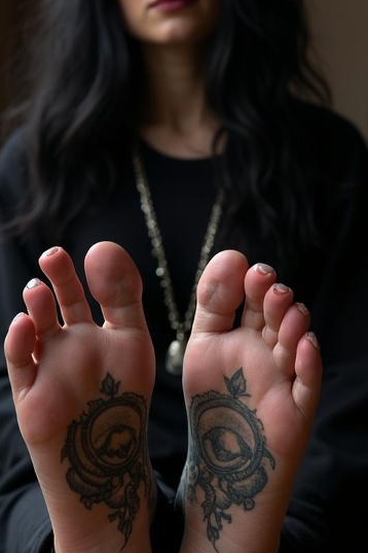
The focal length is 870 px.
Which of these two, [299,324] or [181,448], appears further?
[181,448]

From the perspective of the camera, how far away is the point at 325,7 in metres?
2.65

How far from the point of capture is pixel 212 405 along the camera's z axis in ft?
2.40

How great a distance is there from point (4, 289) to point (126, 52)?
0.37 meters

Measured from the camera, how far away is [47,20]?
132cm

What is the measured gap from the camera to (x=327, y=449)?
987 mm

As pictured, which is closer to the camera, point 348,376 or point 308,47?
point 348,376

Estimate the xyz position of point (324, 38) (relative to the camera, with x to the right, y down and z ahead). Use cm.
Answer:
(43, -72, 265)

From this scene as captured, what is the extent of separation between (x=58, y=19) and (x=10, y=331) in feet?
2.47

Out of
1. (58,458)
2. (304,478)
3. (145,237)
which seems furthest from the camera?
(145,237)

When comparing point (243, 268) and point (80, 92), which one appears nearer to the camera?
point (243, 268)

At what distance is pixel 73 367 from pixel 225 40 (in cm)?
64

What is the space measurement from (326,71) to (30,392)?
2.20 meters

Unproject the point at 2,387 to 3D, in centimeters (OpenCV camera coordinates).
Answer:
(-23, 14, 110)

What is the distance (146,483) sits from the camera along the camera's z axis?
0.72m

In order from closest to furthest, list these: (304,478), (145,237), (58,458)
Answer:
(58,458)
(304,478)
(145,237)

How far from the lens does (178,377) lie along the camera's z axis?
3.60ft

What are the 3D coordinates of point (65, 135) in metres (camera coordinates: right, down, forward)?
(-0.16, -0.19, 1.18)

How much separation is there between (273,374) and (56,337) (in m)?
0.18

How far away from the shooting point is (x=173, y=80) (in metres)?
1.23

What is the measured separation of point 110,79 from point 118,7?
106mm

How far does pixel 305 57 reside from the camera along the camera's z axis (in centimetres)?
128

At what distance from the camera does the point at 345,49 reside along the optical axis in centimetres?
266
